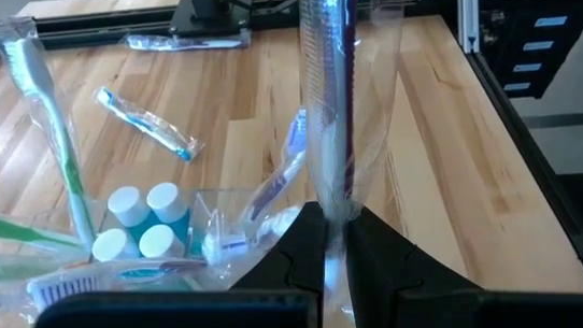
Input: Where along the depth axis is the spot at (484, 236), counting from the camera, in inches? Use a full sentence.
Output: The camera sees the spot at (484, 236) at a depth of 12.0 inches.
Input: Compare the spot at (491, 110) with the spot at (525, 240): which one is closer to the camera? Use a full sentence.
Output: For the spot at (491, 110) versus the spot at (525, 240), closer to the camera is the spot at (525, 240).
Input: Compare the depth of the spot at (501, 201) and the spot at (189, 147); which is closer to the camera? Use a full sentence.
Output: When the spot at (501, 201) and the spot at (189, 147) are compared by distance to the camera, the closer is the spot at (501, 201).
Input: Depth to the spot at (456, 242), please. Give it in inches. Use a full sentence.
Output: Looking through the camera, the spot at (456, 242) is about 12.0 inches away.
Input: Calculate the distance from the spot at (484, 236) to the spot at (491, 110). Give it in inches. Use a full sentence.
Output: The distance of the spot at (484, 236) from the spot at (491, 110) is about 6.9 inches.
